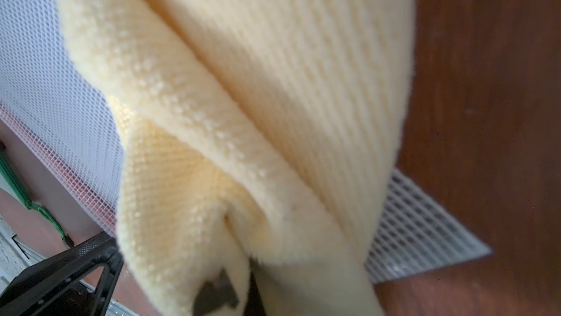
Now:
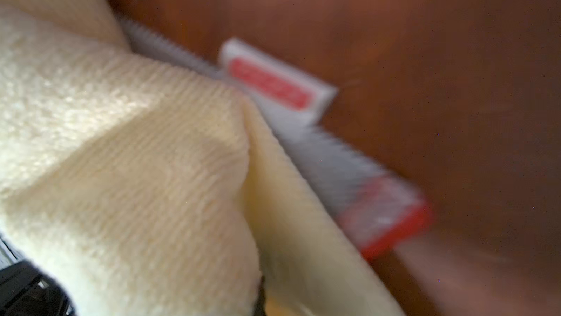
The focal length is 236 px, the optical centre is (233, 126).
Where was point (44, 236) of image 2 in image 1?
moved
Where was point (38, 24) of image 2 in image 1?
out of view
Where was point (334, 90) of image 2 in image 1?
moved
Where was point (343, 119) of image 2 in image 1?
moved
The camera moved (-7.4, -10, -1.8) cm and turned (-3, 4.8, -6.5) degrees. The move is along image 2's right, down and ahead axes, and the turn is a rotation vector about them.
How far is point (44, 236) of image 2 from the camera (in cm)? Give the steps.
Same point in image 1: it moved, so can't triangulate
Estimated depth: about 6.3 cm
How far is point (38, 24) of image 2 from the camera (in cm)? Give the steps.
Same point in image 1: out of view, so can't triangulate
Estimated depth: about 6.0 cm
